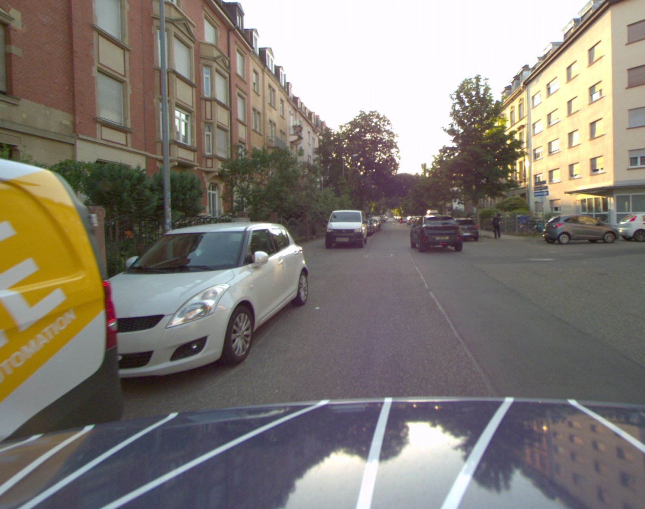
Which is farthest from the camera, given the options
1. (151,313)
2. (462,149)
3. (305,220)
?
(305,220)

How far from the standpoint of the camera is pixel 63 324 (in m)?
2.03

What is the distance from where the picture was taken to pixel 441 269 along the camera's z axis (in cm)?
1016

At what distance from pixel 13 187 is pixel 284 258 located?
3726mm

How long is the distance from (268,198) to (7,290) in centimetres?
1711

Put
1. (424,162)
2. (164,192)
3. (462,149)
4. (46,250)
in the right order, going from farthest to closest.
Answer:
1. (424,162)
2. (462,149)
3. (164,192)
4. (46,250)

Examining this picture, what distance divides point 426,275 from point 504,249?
8547 millimetres

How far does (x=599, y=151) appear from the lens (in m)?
22.7

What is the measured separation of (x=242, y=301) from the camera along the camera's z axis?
169 inches

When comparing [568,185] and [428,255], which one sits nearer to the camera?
[428,255]

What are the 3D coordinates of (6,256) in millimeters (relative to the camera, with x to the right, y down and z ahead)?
(-1339, -8, 1868)

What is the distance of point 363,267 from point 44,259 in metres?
9.83

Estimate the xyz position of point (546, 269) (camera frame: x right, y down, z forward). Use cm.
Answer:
(658, 48, 952)

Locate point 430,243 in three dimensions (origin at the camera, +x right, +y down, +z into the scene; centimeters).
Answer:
(417, -41, 1298)

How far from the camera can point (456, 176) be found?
2414cm

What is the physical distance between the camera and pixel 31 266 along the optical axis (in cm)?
197

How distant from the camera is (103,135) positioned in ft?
50.8

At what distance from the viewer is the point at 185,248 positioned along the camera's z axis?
4.87 m

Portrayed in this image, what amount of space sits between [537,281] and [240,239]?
274 inches

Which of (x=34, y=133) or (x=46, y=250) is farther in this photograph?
(x=34, y=133)

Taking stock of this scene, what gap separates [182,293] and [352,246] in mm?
16809

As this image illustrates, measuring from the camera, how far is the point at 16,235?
192 cm

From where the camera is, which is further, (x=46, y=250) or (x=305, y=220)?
(x=305, y=220)
